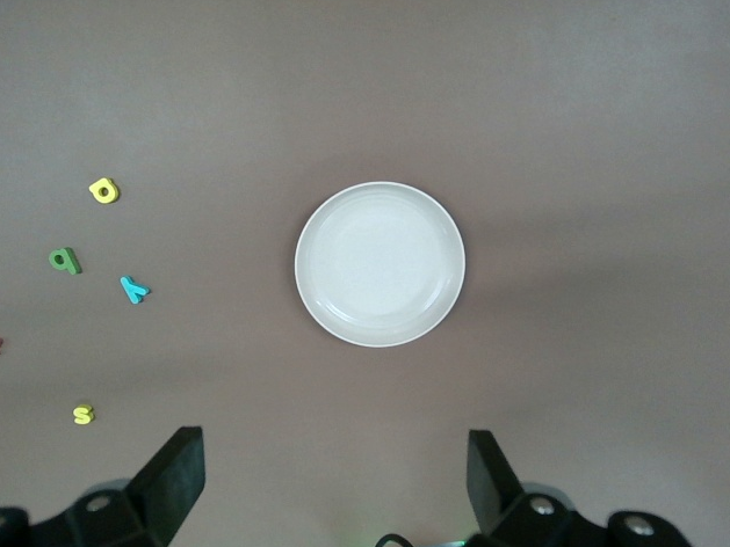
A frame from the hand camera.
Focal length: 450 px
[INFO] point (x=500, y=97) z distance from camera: 19.8 inches
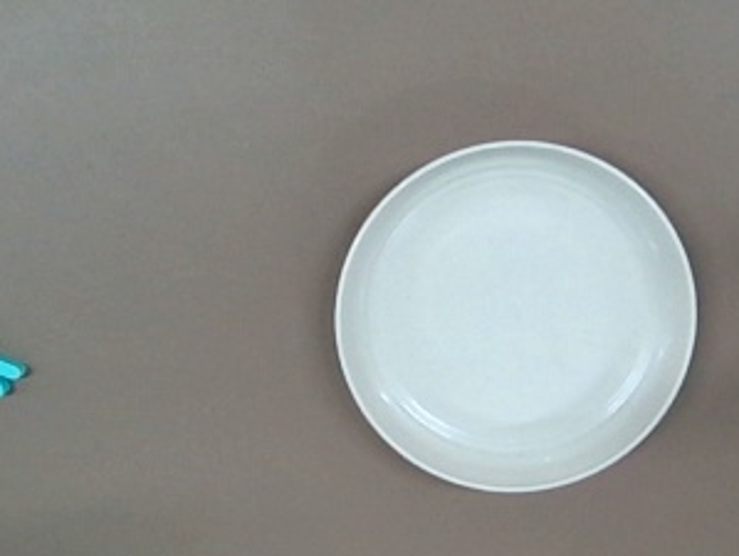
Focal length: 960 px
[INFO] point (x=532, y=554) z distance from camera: 22.4 inches
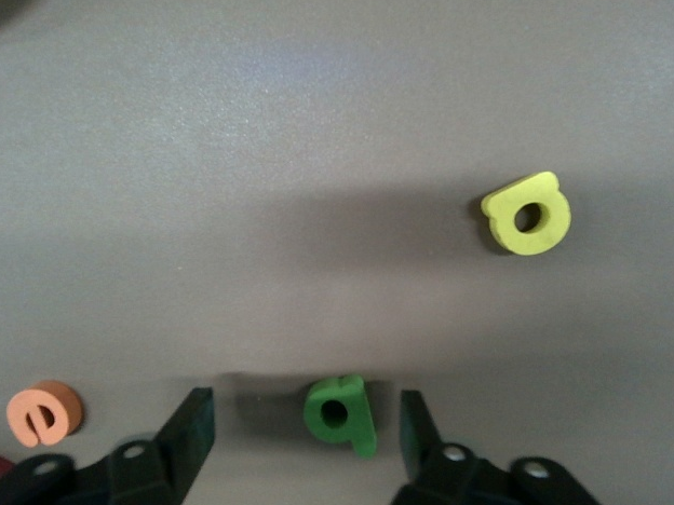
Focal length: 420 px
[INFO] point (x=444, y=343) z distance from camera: 6.2 inches
